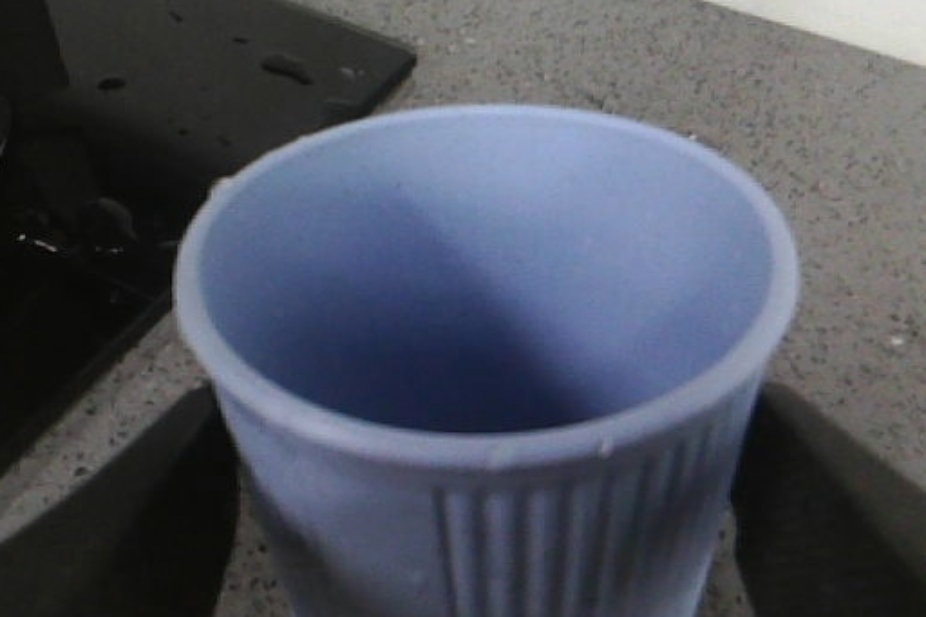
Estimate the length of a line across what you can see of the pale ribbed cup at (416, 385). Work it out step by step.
Real size ≈ 5.5 cm
Endpoints: (216, 385), (758, 385)
Size in pixels = 758 − 216 = 542 px
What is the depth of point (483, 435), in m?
0.158
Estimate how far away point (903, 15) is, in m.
0.351
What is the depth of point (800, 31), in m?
0.371
